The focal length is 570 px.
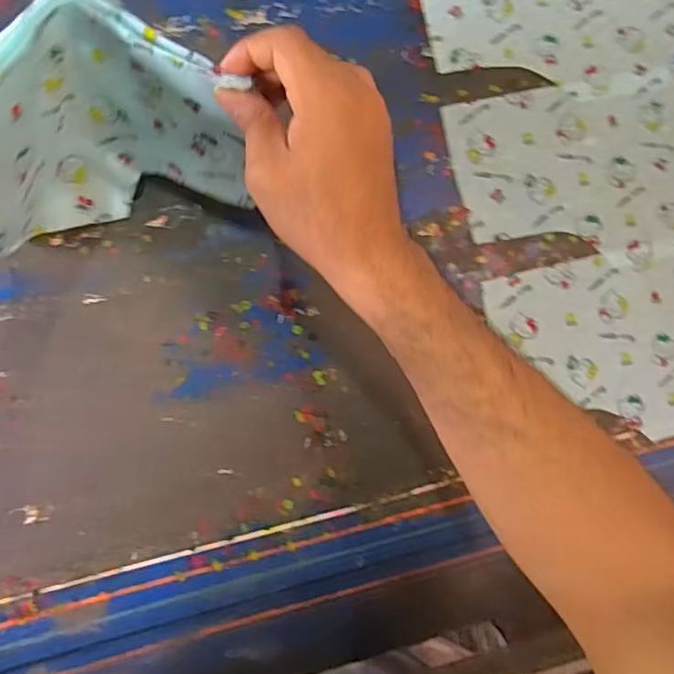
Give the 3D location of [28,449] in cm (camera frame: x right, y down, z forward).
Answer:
(-23.3, 8.4, 42.4)

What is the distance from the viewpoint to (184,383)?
44.1 cm

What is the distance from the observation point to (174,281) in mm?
439

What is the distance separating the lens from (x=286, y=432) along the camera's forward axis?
1.493 feet

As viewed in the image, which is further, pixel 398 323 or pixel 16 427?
pixel 16 427

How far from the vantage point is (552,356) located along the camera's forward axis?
19.40 inches

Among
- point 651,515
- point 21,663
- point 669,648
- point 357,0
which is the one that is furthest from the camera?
point 357,0

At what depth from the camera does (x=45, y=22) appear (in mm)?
295

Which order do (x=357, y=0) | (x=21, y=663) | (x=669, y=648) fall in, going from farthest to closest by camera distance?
(x=357, y=0)
(x=21, y=663)
(x=669, y=648)

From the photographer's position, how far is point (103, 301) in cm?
42.8

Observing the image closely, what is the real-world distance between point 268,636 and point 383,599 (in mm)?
95

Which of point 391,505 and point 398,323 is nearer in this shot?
point 398,323

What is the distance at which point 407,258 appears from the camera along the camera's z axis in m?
0.306

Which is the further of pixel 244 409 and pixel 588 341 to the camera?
pixel 588 341

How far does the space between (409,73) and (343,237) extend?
26.0 centimetres

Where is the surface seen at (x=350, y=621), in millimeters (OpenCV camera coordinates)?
(9, 227, 473)

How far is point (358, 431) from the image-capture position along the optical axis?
466 millimetres

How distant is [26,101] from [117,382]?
20.9 cm

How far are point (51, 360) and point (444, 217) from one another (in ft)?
1.088

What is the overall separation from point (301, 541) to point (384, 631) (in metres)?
0.110

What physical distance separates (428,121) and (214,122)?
21.2 cm

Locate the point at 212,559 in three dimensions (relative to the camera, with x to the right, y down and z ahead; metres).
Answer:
(-0.096, 0.170, 0.445)

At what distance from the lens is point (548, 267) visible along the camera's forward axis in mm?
494
